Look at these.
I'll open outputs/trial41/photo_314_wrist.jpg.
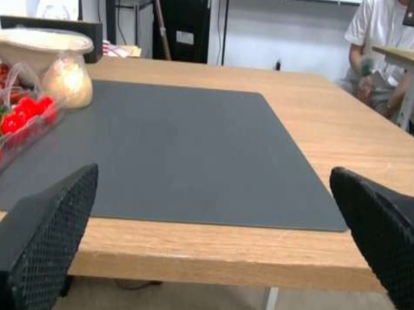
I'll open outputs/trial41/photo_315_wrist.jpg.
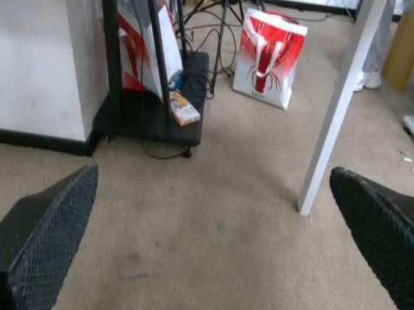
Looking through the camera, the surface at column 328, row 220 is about 0.98 m away.
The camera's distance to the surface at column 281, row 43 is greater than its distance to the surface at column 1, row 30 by 0.48 m.
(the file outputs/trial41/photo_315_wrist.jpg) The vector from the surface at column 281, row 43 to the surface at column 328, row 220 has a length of 0.64 m.
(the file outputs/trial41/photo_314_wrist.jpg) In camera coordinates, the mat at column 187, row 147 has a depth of 0.38 m.
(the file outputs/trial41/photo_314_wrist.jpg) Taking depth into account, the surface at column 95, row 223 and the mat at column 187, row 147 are 0.16 m apart.
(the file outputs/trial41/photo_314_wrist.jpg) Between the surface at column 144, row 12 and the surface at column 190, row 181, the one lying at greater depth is the surface at column 144, row 12.
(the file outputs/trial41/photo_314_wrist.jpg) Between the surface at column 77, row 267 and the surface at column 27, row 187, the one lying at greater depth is the surface at column 27, row 187.
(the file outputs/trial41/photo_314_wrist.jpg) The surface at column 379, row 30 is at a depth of 1.76 m.
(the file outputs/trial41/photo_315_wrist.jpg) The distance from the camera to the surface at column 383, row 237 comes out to 0.09 m.
